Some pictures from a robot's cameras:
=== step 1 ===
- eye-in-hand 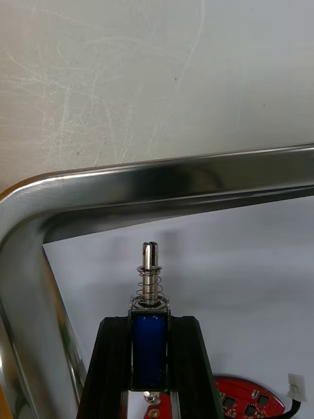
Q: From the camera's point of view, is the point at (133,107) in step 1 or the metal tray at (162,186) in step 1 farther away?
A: the point at (133,107) in step 1
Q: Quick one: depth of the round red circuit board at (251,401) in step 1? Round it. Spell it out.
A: fourteen centimetres
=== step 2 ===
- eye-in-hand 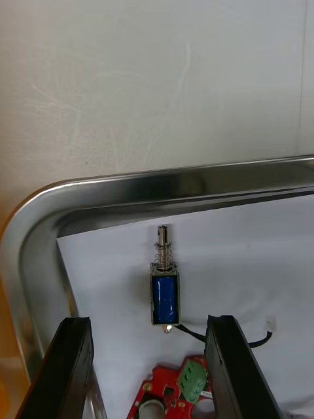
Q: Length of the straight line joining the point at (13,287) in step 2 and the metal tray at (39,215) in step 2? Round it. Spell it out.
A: four centimetres
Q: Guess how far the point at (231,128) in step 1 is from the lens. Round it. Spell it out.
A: eleven centimetres
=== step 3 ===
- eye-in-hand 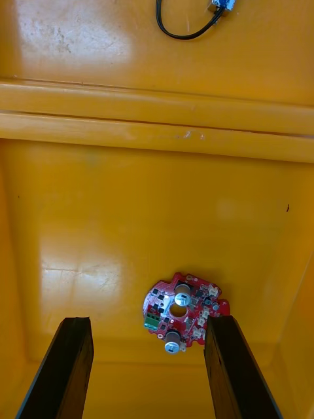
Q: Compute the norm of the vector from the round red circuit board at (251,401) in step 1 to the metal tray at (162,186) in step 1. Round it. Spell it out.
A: fourteen centimetres
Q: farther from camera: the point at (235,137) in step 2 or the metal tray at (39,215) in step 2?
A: the point at (235,137) in step 2
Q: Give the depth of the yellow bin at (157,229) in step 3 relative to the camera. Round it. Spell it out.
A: twenty-five centimetres
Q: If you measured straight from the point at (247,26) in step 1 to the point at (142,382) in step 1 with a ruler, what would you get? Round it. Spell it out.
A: fourteen centimetres
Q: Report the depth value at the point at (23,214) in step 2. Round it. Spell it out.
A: ten centimetres
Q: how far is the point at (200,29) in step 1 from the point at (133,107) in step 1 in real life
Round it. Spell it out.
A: four centimetres
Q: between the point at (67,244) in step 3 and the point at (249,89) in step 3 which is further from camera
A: the point at (67,244) in step 3
